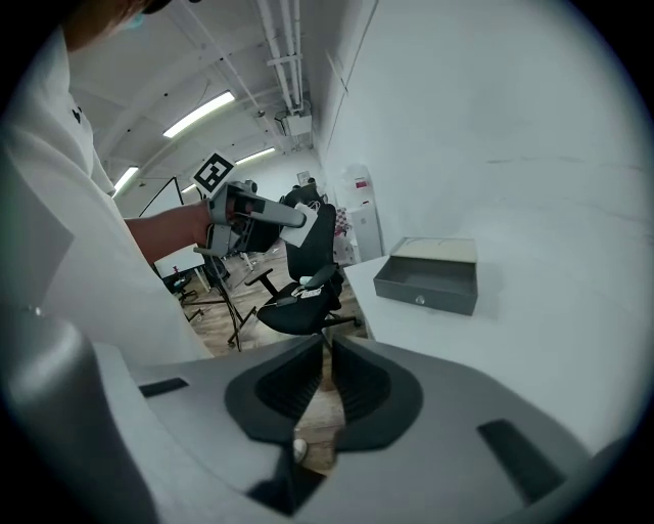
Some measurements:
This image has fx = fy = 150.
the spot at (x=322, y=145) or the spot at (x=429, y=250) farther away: The spot at (x=322, y=145).
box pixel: (x=429, y=273)
